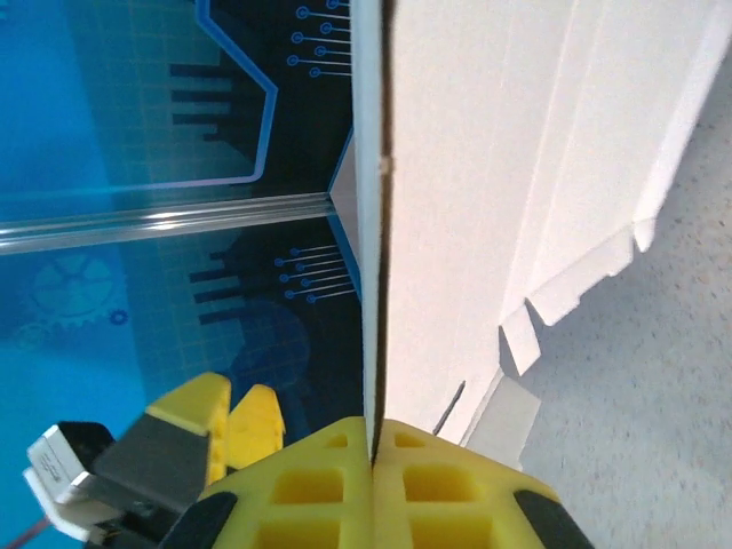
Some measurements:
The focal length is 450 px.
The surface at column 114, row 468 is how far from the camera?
8.2 inches
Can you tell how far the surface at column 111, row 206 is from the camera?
31.2 inches
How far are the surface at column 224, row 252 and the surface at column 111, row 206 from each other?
8.3 inches
